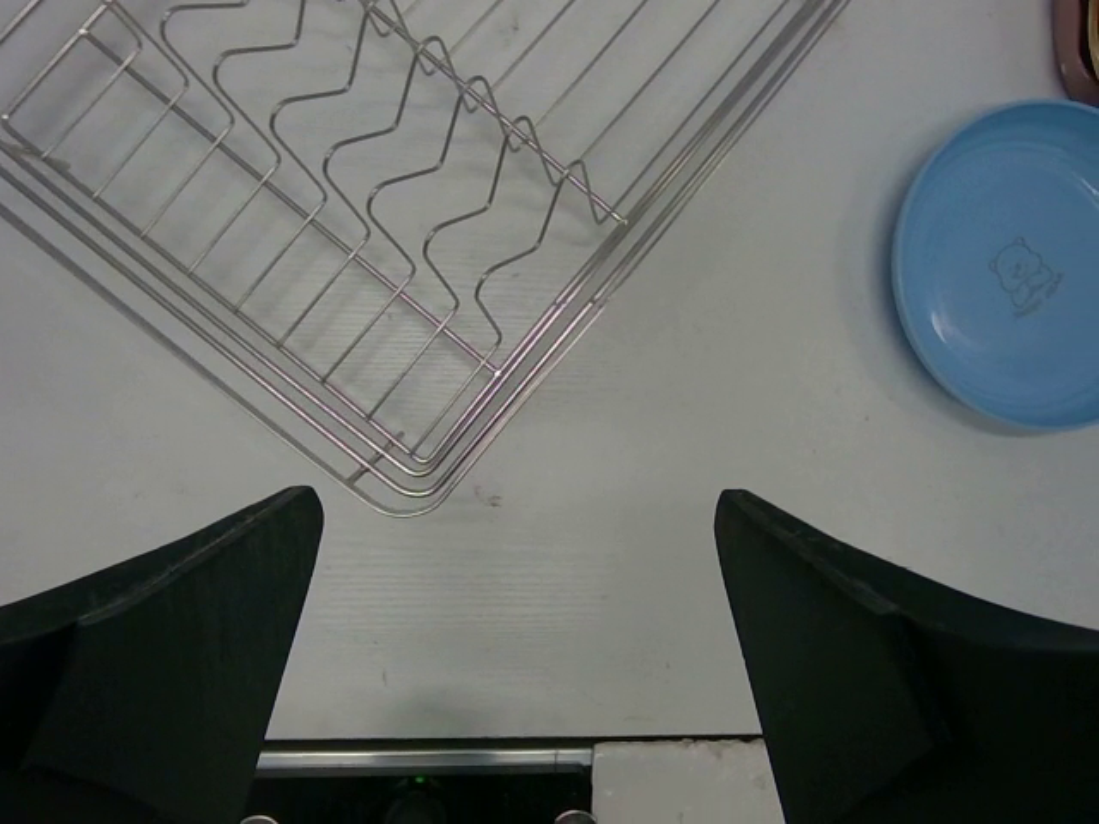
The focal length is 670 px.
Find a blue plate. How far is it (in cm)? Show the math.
Pixel: (998, 230)
Edge pixels: (995, 110), (995, 418)
Size in pixels = 418 - 110 = 308 px
True size ~ 18.1 cm
Distance from the camera = focal length * true size / size in pixels = 670 * 18.1 / 308 = 39.4 cm
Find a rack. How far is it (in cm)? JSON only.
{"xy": [318, 181], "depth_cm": 36.3}
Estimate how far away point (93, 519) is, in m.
0.360
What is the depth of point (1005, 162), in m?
0.405
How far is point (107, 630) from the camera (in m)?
0.077
